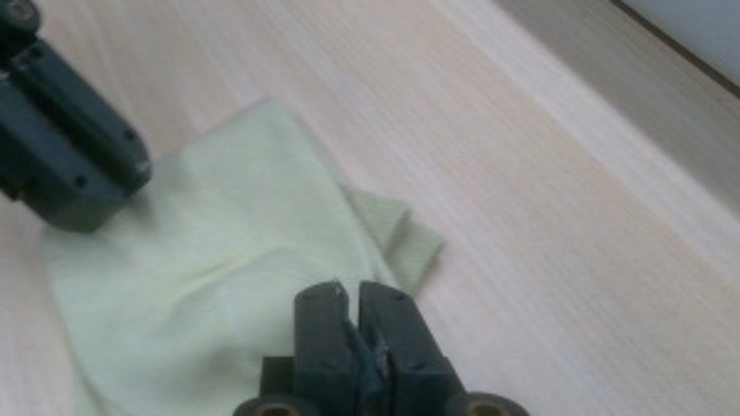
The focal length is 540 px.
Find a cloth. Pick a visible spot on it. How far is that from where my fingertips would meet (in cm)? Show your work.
Where the fingertips would meet: at (341, 321), depth ≈ 11.2 cm
Cloth: at (243, 229), depth ≈ 15.1 cm
Forward = object depth - fingertip depth = 15.1 - 11.2 = 3.9 cm
Right of the fingertips ≈ -2.4 cm
Down from the fingertips ≈ -2.3 cm
Distance = √(forward² + right² + down²) = √(3.9² + (-2.4)² + (-2.3)²) = 5.1 cm
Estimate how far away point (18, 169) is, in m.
0.127
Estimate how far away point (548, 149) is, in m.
0.162
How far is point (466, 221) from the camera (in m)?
0.154
